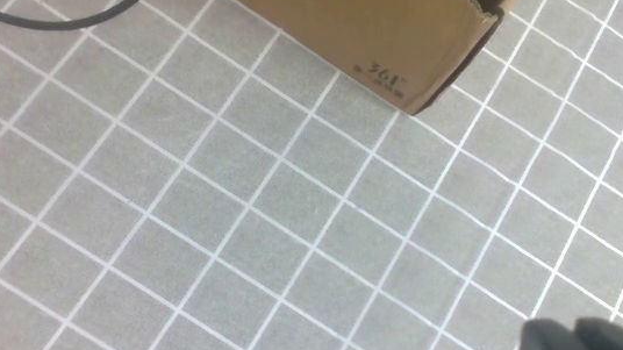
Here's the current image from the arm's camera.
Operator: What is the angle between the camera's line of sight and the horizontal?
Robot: 66°
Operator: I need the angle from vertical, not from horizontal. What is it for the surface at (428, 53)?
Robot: 1°
